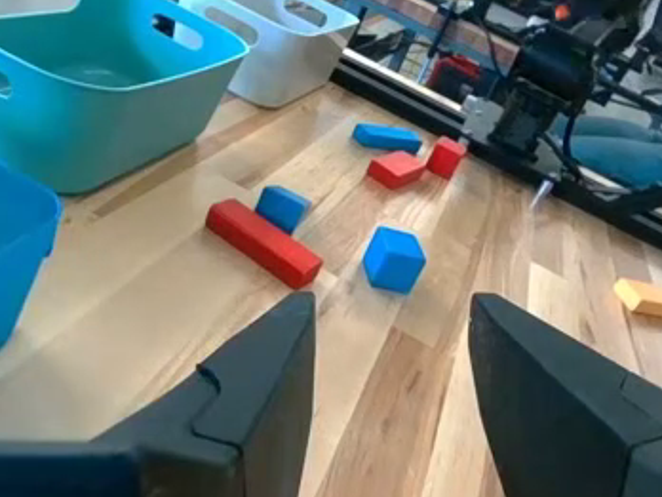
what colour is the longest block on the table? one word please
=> red
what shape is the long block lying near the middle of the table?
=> a long rectangular bar
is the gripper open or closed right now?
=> it's open
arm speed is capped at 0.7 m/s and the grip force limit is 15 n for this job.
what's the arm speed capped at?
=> 0.7 m/s
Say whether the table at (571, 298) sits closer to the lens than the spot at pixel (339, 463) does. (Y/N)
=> N.
